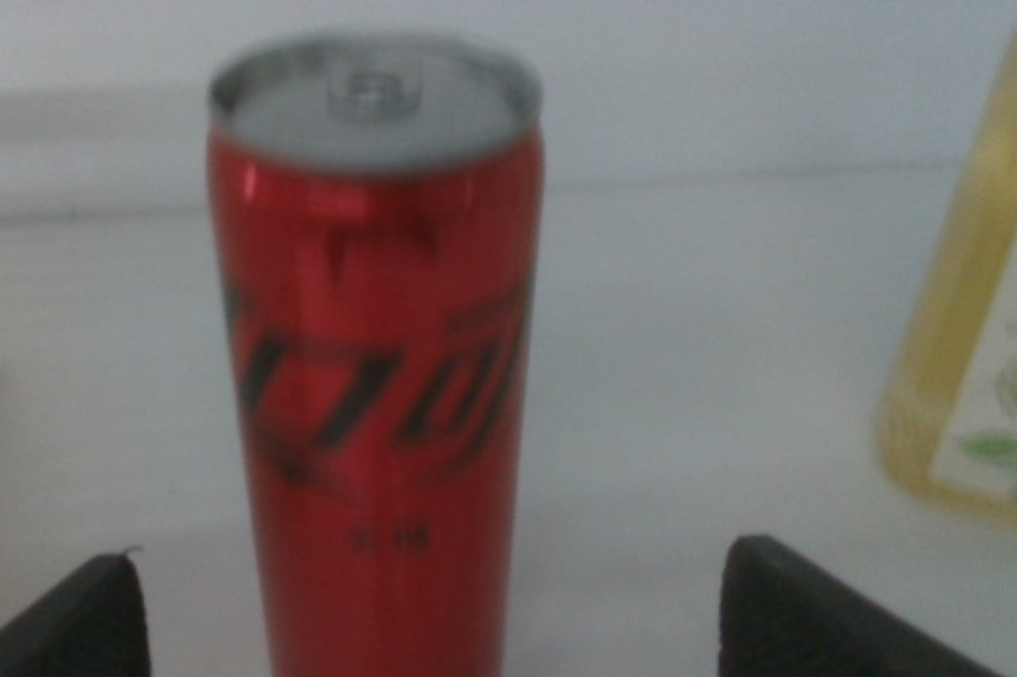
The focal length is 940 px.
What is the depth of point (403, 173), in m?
0.13
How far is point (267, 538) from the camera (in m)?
0.19
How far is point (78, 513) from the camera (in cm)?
28.3
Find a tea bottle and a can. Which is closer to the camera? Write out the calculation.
Tea bottle: pixel (984, 313), depth ≈ 24.9 cm
Can: pixel (374, 375), depth ≈ 14.7 cm
Depths: 14.7 < 24.9
Answer: can
